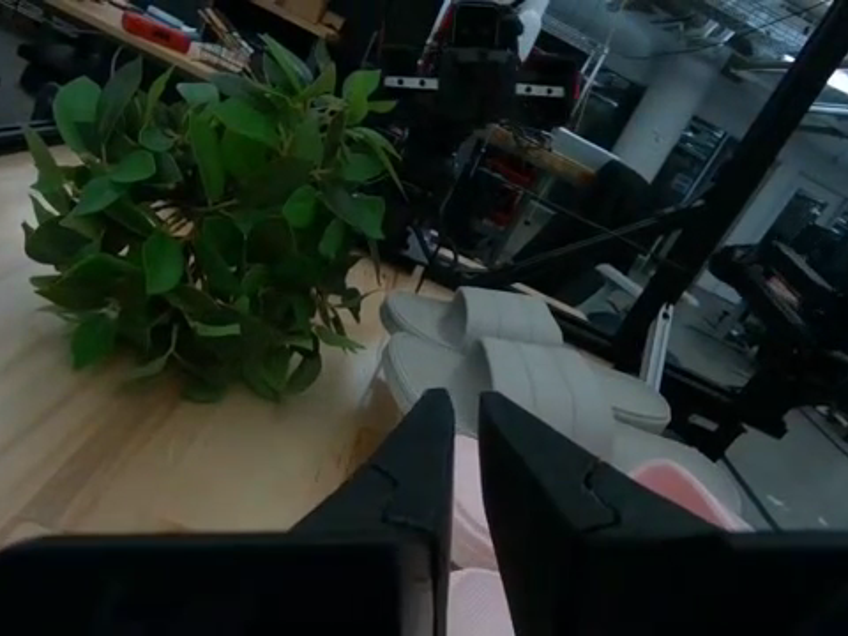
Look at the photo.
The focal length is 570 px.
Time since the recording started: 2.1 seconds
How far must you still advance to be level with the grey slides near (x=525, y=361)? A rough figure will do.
24 cm
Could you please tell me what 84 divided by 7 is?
84 divided by 7 is 12.
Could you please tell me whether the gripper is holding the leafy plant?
No, it isn't.
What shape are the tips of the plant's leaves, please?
Pointed
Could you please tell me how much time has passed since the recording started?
2.1 seconds have passed since the recording started.
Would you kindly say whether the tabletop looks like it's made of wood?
Yes, it does.
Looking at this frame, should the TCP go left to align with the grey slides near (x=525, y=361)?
No
